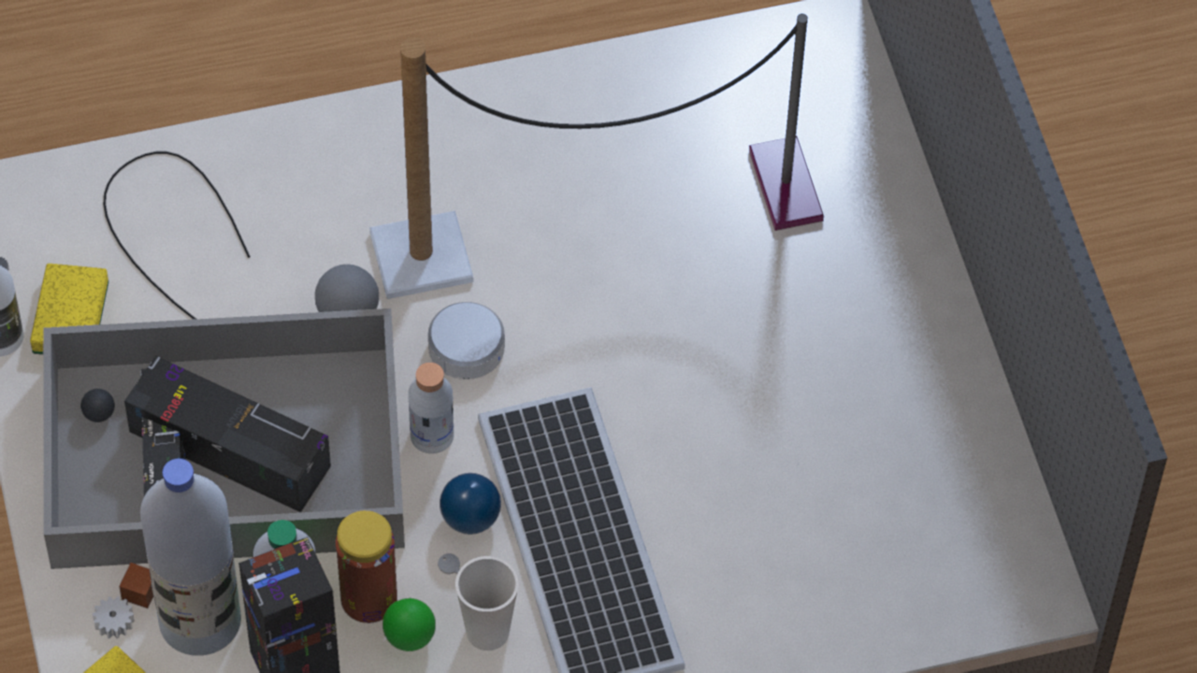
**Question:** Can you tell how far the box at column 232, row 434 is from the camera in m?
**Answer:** 4.20

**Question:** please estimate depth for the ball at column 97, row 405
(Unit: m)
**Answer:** 4.26

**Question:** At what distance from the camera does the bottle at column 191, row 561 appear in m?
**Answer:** 3.96

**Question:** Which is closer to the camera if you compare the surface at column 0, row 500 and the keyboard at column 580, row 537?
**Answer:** keyboard at column 580, row 537

